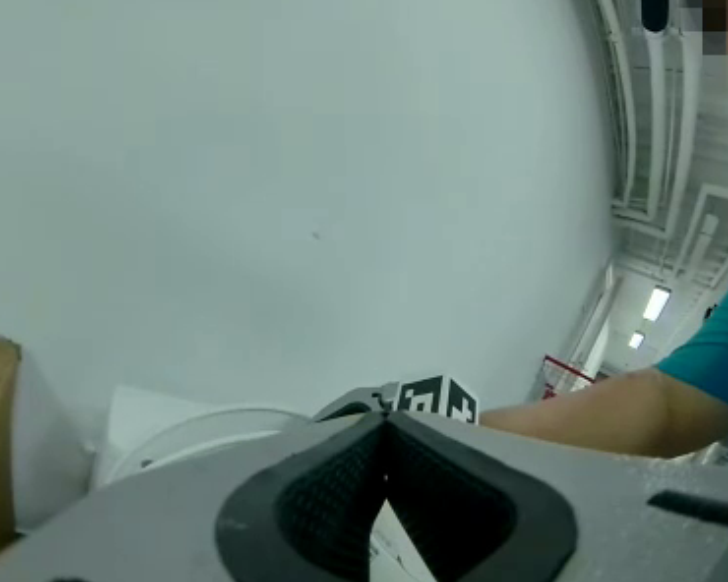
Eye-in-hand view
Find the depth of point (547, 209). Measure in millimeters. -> 1166
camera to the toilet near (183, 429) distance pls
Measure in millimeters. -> 312
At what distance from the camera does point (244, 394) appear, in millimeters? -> 614
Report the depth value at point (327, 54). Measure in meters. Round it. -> 0.44
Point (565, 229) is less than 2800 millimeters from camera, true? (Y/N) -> Y
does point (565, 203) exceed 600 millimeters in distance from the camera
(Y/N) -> Y
